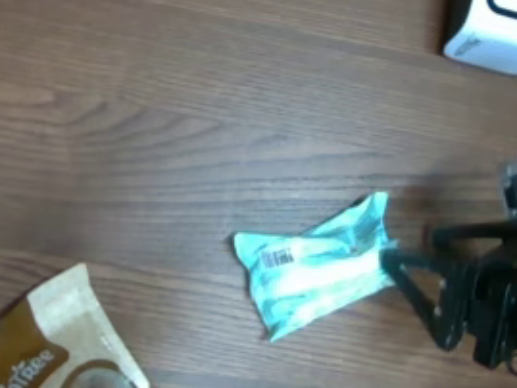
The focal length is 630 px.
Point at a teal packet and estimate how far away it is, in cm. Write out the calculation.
Pixel: (312, 269)
Edges: (250, 288), (379, 250)
Span in the image = sqrt((379 - 250)**2 + (288 - 250)**2) = 134 px
Actual span ~ 10.7 cm
Depth = focal length * actual span / span in the image = 630 * 10.7 / 134 = 50.3 cm
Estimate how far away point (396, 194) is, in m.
0.528
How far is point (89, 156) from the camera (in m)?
0.482
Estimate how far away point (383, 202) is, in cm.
52.0
